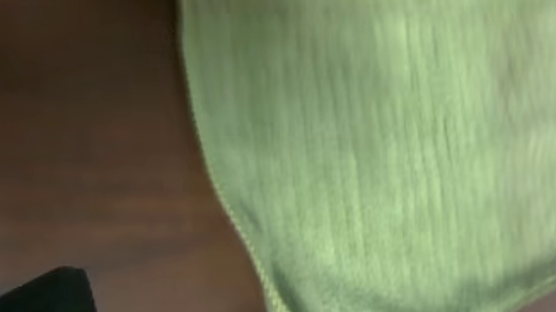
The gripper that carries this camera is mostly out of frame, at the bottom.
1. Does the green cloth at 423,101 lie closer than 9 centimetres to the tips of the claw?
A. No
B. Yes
A
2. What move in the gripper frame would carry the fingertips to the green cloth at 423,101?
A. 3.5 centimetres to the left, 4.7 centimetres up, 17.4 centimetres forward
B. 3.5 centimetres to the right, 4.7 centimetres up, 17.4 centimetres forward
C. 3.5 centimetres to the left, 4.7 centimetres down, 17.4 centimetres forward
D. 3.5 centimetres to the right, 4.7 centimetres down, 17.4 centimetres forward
D
